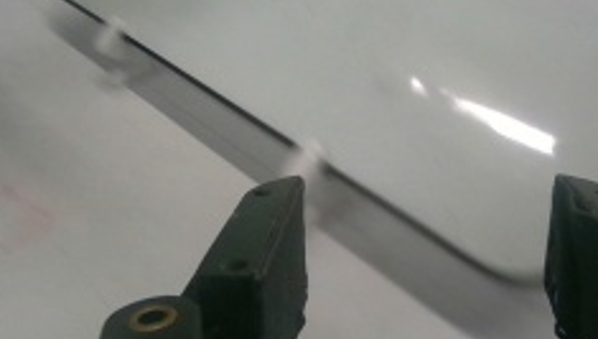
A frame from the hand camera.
The surface at (x=227, y=302) nearer to the lens than the surface at (x=436, y=31)? (yes/no)
Answer:
yes
Please determine whether the surface at (x=57, y=327) is closer to the camera than the surface at (x=230, y=123). (yes/no)
Answer:
yes
What's the distance from my viewpoint to the surface at (x=400, y=11)? In cm, please. No need to be exact.
Answer:
Estimated at 22 cm.
Tell me the distance between the camera and the surface at (x=80, y=289). In cm, please. No need to be exact.
Answer:
24 cm, roughly.
Tell me the distance from the viewpoint to the surface at (x=510, y=169). In cm, please. No need to be exact.
Answer:
18 cm, roughly.
